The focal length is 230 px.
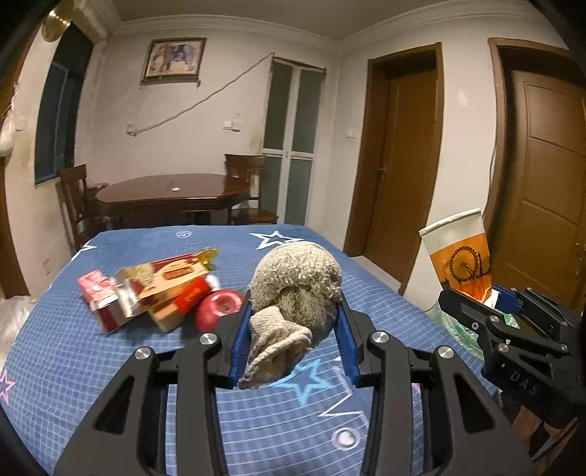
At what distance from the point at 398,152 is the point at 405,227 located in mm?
719

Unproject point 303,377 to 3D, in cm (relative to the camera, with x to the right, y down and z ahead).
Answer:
(1.0, 16.0, 23.4)

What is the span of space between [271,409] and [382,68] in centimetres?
258.3

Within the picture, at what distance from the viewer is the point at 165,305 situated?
10.69 inches

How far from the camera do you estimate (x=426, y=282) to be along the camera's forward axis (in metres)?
1.456

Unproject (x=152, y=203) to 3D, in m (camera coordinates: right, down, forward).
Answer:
(-0.714, -0.198, 0.949)

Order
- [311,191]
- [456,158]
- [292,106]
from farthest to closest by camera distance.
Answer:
[311,191]
[292,106]
[456,158]

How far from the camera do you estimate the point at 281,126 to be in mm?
2235

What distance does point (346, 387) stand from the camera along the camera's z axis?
221mm

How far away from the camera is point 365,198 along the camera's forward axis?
2204mm

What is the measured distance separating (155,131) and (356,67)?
2.195m

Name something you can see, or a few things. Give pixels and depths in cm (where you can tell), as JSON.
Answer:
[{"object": "door frames", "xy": [399, 147], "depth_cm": 185.6}, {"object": "apple", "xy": [218, 309]}, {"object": "boxes", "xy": [146, 293], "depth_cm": 24.5}, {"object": "knitted cloth wad", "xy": [296, 289], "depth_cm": 9.5}]

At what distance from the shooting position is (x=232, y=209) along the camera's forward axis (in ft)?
7.376

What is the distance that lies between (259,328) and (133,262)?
1.620 feet

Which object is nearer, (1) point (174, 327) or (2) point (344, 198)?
(1) point (174, 327)

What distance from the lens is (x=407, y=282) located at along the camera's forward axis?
163.0cm

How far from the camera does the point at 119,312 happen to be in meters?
0.247

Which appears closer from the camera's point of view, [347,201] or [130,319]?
[130,319]
